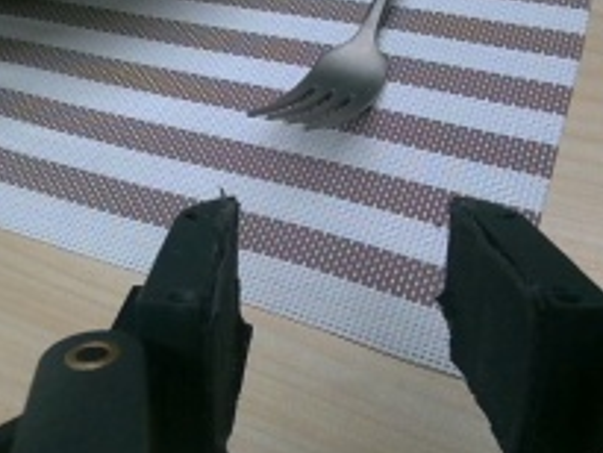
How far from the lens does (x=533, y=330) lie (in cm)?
7.3

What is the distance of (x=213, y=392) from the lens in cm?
7.4

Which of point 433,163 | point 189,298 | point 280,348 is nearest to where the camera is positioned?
point 189,298

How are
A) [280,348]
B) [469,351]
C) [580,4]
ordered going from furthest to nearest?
1. [580,4]
2. [280,348]
3. [469,351]

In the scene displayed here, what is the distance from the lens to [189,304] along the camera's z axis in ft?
0.233

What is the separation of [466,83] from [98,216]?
116mm

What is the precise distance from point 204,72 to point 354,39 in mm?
50

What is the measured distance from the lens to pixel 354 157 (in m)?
0.183

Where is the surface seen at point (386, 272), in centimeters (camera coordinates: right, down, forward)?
(2.1, 1.1, 16.3)

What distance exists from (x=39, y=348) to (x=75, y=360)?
4.20 inches

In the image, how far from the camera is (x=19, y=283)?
0.175m

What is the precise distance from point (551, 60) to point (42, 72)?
169 mm

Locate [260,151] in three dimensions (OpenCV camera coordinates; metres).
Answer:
(-0.012, -0.022, 0.188)

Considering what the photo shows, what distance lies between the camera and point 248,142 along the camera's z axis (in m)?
0.191

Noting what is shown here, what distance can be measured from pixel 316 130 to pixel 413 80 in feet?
0.113

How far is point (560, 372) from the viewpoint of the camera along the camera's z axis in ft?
0.241

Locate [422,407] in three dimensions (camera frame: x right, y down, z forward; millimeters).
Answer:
(27, 41, 145)

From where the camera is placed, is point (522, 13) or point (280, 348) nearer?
point (280, 348)

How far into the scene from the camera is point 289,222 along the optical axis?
17.4 centimetres

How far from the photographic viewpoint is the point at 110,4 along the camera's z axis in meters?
0.234

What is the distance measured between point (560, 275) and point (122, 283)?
0.124 metres

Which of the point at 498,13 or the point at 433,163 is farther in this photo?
the point at 498,13

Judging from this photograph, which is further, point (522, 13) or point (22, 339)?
point (522, 13)
